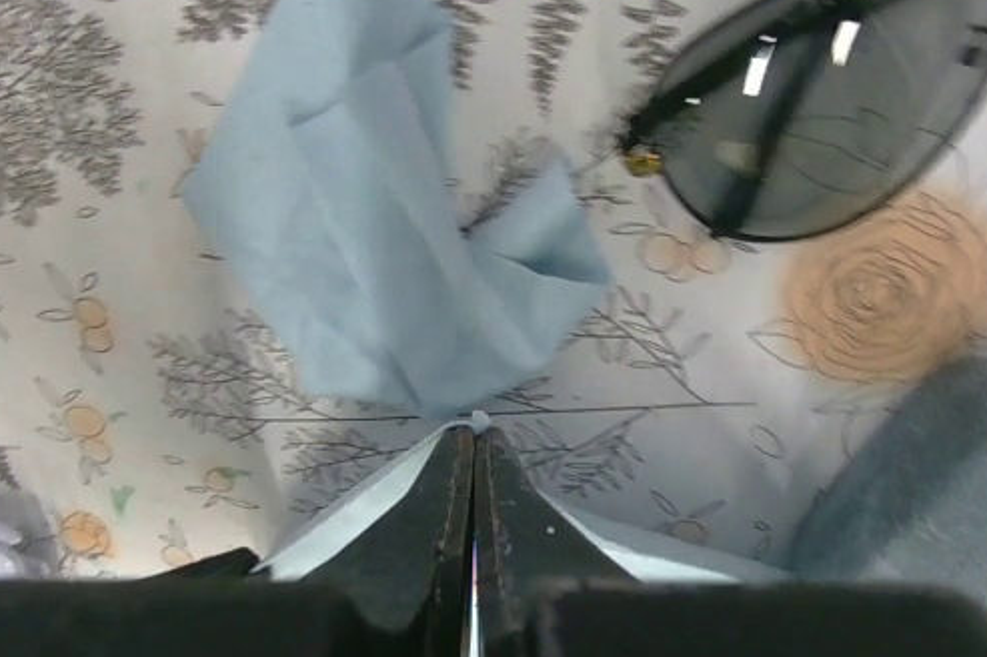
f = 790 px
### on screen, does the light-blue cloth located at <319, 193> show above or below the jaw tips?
The light-blue cloth located at <319, 193> appears above the jaw tips in the image.

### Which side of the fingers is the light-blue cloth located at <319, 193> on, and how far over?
34 mm to the left to line up with the light-blue cloth located at <319, 193>.

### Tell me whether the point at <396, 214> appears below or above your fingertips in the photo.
In the photo, the point at <396, 214> is above the fingertips.

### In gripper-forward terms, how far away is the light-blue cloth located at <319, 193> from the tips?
Still 58 mm.

